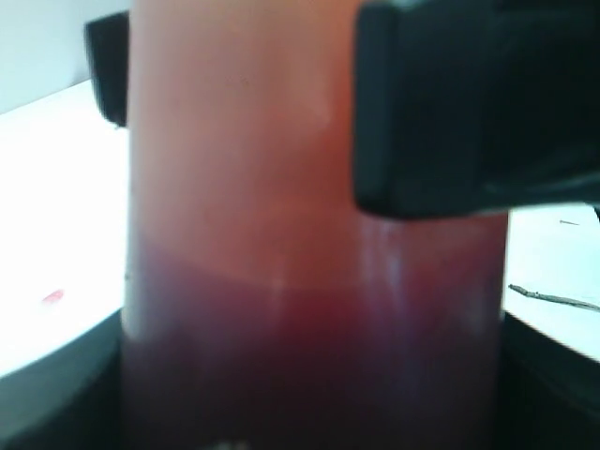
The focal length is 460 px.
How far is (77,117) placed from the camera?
0.60m

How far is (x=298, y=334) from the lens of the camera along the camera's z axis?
59 millimetres

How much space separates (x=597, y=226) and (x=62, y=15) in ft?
2.33

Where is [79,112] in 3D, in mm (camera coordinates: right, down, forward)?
(-289, -122, 615)

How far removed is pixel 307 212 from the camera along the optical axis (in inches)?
2.25

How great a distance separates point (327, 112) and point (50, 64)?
0.71 meters

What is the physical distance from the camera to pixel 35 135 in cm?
54.6

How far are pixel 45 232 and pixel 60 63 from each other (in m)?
0.38

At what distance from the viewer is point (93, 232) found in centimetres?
39.4

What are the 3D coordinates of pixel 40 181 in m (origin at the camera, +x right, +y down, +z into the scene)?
(-0.253, -0.023, 0.458)

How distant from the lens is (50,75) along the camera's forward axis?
65.7cm

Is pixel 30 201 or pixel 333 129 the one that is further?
pixel 30 201

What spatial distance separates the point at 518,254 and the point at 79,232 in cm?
37.7

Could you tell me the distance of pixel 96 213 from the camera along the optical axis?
417mm

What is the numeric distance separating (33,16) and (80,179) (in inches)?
11.29

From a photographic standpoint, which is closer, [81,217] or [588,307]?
[588,307]

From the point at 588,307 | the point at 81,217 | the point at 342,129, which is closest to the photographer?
the point at 342,129

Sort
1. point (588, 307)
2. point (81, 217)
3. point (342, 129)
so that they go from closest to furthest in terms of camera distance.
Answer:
point (342, 129), point (588, 307), point (81, 217)

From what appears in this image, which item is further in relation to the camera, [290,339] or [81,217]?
[81,217]

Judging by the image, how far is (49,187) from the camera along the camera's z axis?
17.67 inches

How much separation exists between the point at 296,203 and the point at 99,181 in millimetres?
455

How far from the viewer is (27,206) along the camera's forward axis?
1.372 feet

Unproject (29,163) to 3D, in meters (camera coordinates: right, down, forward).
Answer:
(-0.280, -0.043, 0.486)
